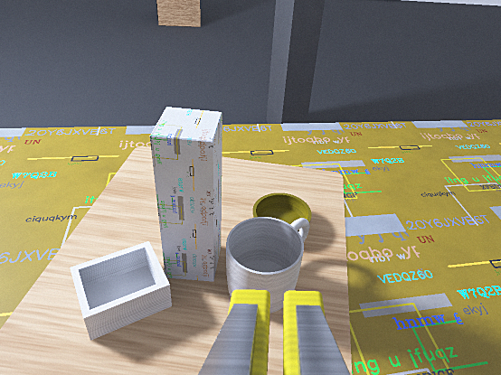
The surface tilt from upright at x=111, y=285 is 90 deg.
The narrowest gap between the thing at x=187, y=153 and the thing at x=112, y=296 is 6 millimetres.
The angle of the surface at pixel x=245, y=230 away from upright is 1 deg.
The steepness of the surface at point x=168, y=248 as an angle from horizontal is 90 deg.
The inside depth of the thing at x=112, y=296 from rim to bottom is 27 millimetres.
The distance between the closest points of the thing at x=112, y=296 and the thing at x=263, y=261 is 54 millimetres.
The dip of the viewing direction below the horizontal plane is 39 deg.
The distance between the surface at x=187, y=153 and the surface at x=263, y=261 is 173 millimetres.
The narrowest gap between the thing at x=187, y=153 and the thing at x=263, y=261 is 12 millimetres.
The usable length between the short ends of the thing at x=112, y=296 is 61 millimetres.
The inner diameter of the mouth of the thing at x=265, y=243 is 70 millimetres.
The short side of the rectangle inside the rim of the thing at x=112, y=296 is 49 millimetres.
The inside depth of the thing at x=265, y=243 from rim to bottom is 60 millimetres.
